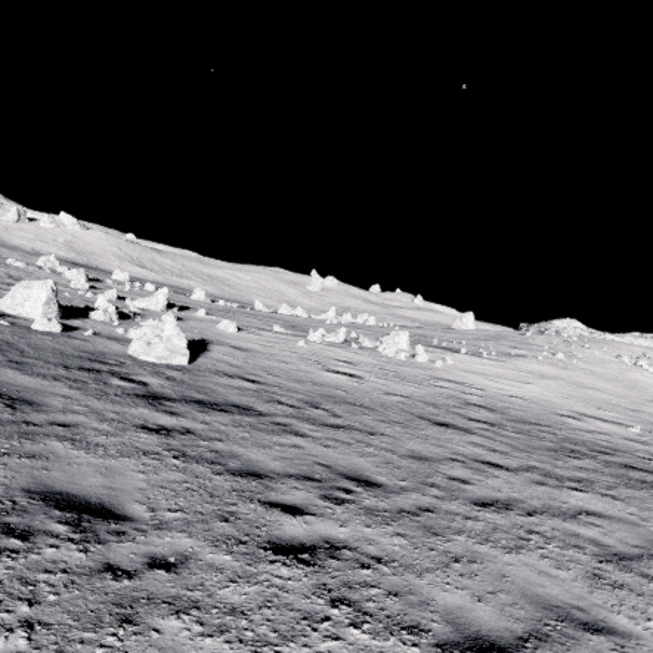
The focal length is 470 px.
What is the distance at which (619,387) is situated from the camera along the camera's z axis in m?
31.6

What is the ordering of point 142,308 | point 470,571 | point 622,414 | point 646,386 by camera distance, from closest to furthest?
point 470,571 → point 622,414 → point 142,308 → point 646,386

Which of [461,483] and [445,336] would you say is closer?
[461,483]

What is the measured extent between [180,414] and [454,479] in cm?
553

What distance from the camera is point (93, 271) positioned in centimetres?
5261

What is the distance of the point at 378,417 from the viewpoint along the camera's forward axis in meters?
12.8

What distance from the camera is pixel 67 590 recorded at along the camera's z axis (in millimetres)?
3878

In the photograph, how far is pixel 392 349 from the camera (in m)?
26.4

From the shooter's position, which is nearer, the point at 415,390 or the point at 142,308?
the point at 415,390

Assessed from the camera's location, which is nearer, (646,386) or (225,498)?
(225,498)

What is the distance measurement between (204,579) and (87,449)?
134 inches

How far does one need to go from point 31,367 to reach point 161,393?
268 cm

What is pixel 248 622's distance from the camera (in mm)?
3837

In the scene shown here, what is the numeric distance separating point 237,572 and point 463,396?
1570cm

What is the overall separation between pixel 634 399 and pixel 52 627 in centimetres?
3353

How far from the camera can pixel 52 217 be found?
8480 cm

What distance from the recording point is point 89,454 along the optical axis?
22.1 feet

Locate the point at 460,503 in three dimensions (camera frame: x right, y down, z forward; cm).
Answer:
(230, 306, 761)

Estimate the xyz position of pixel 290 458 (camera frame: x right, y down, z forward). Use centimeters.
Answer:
(-61, 237, 818)

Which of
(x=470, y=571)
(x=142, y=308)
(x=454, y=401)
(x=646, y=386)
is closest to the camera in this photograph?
(x=470, y=571)

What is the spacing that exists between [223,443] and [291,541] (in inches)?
128

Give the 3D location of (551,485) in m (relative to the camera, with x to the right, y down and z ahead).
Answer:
(5.01, 3.56, 9.68)

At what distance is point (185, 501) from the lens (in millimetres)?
5848
